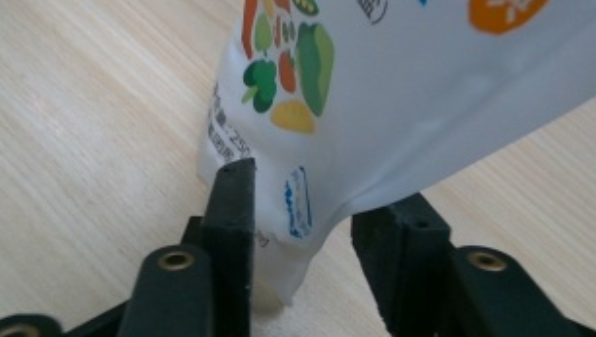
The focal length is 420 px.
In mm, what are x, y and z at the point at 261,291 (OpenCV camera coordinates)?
(-12, 40, 136)

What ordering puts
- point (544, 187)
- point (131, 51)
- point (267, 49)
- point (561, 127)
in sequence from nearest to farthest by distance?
point (267, 49) → point (131, 51) → point (544, 187) → point (561, 127)

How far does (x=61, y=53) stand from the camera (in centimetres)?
15.0

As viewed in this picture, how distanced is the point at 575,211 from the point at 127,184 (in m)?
0.230

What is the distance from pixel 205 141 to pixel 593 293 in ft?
0.627

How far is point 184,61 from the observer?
17.5 cm

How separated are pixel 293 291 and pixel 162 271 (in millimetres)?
71

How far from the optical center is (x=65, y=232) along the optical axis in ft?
0.390

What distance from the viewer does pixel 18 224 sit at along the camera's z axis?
0.114 m

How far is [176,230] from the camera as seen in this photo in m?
0.134

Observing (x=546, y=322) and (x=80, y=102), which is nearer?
(x=546, y=322)

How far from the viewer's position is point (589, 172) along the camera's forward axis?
26.8 cm

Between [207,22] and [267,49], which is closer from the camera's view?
[267,49]

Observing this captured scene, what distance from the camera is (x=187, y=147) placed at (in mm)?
152

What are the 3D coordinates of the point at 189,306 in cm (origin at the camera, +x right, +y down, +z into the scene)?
(-1.5, 1.9, 5.9)

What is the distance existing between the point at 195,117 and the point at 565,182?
21.2cm

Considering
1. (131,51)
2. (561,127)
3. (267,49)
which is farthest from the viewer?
(561,127)

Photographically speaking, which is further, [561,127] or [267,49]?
[561,127]

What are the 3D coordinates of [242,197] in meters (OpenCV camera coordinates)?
(-0.011, 0.006, 0.084)

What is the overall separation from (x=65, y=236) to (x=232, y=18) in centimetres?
13.1

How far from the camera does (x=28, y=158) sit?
0.125 metres

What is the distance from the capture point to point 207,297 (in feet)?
0.201

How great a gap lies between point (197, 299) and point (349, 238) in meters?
0.107
